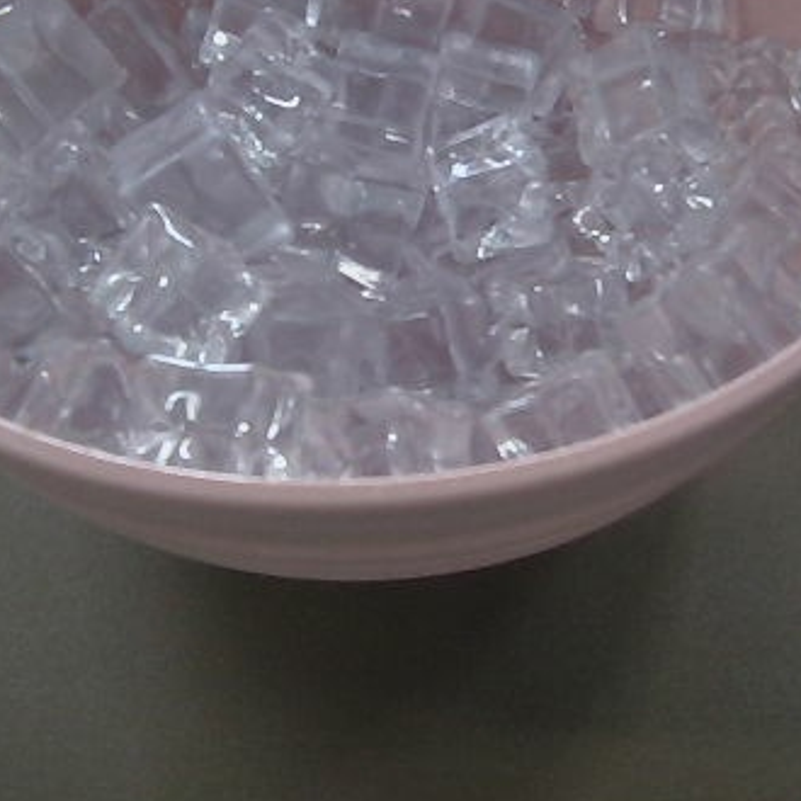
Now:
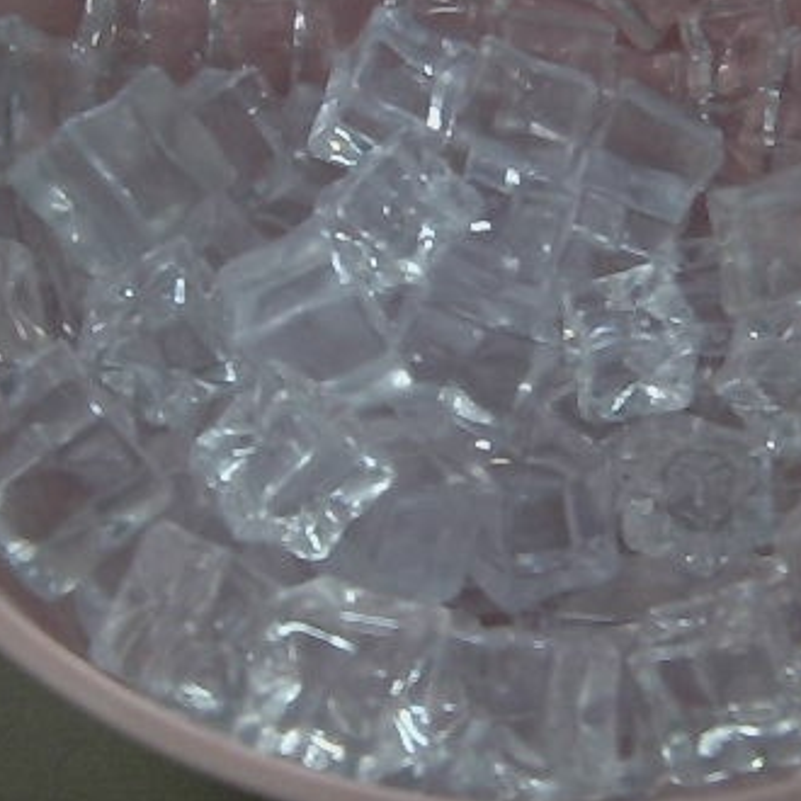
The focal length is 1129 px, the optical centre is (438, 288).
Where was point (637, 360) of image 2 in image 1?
[495, 197]
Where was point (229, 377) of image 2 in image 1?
[123, 233]
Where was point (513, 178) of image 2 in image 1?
[381, 62]
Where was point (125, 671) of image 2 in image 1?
[16, 430]
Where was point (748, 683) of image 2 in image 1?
[588, 432]
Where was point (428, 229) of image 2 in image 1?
[297, 97]
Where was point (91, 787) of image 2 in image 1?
[43, 650]
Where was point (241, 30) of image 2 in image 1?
out of view
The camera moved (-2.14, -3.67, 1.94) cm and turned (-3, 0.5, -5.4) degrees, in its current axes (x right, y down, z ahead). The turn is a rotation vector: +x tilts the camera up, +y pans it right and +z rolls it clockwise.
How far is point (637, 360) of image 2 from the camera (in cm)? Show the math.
Match in image 1: (495, 197)
Lens distortion: small
With the camera's turn undone = (495, 197) rotated by (3, -0.5, 5.4) degrees = (497, 143)
Parallax in y = 143 - 360 = -217 px
Pixels from centre = 143 - 288 = -145 px
Depth = (focal length · move down - pixels from centre · move ahead) / parallax = (1129 · (-3.67) - (-145) · 1.94) / (-217) = (-4143.43 - (-281.3)) / (-217) = -3862.13 / (-217) = 17.8 cm
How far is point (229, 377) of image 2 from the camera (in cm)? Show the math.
Match in image 1: (123, 233)
Lens distortion: small
With the camera's turn undone = (123, 233) rotated by (3, -0.5, 5.4) degrees = (120, 143)
Parallax in y = 143 - 377 = -234 px
Pixels from centre = 143 - 288 = -145 px
Depth = (focal length · move down - pixels from centre · move ahead) / parallax = (1129 · (-3.67) - (-145) · 1.94) / (-234) = (-4143.43 - (-281.3)) / (-234) = -3862.13 / (-234) = 16.5 cm
